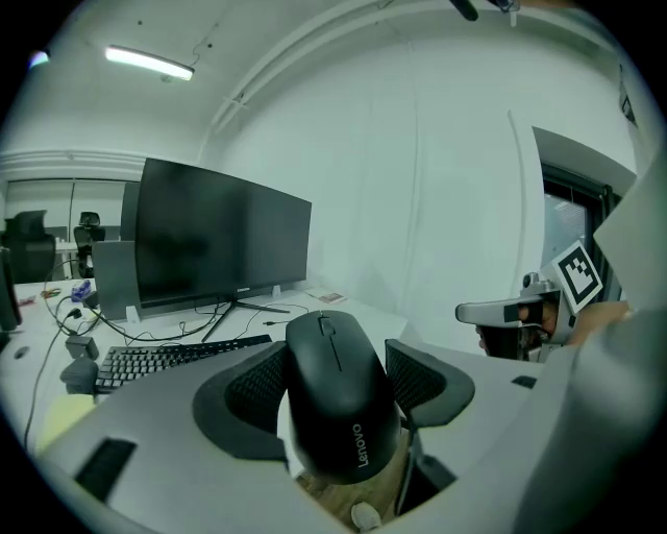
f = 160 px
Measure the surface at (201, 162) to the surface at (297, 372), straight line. 310.3 cm
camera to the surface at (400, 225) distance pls 69.7 cm
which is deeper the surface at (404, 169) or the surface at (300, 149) the surface at (300, 149)
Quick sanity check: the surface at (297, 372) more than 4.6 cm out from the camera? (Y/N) Y
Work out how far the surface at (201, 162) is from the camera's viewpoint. 172.4 cm
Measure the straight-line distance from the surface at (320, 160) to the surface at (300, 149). 28.3 cm
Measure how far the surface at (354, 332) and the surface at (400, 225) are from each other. 70.7 cm
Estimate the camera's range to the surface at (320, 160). 95.2 cm
